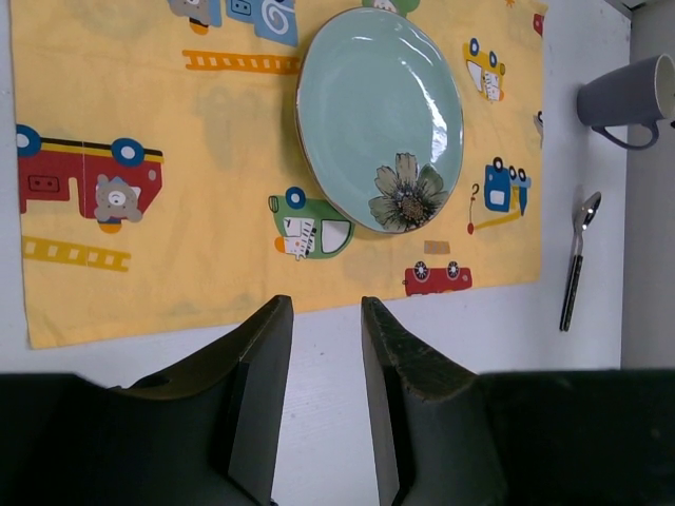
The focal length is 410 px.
Of the surface at (635, 57) and the plate @ (380, 116), the camera is farther from the surface at (635, 57).
Of the surface at (38, 238) and the surface at (529, 313), the one farther from the camera is the surface at (529, 313).
The z-distance from the camera to the surface at (497, 355) is 20.2 inches.
The segment joining the plate @ (380, 116) and the surface at (309, 486) has a length of 13.2 inches.
Of the surface at (309, 486) and the surface at (233, 81), the lower depth value goes to the surface at (233, 81).
The distance between the lens and the surface at (160, 456) is 2.1 inches.
The vector from the surface at (497, 355) to the surface at (38, 238) has a length of 19.0 inches.
